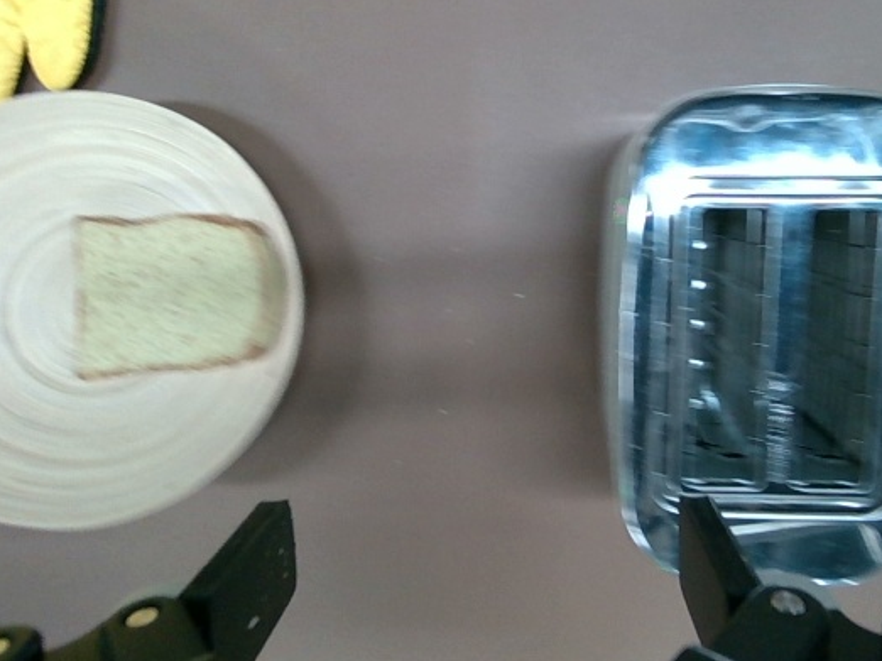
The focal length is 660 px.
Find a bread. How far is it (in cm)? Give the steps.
Location: (181, 293)
Edges: (177, 215), (180, 369)
Size in pixels = √((180 − 177)² + (369 − 215)²) = 154 px
True size ≈ 11.7 cm
Depth = focal length × true size / size in pixels = 660 × 11.7 / 154 = 50.1 cm
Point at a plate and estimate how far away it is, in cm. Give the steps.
Location: (80, 453)
Edges: (143, 102), (143, 514)
Size in pixels = 514 − 102 = 412 px
True size ≈ 31.0 cm
Depth = focal length × true size / size in pixels = 660 × 31.0 / 412 = 49.7 cm
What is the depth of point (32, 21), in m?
0.482
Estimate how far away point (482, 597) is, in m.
0.527
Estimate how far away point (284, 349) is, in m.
0.475
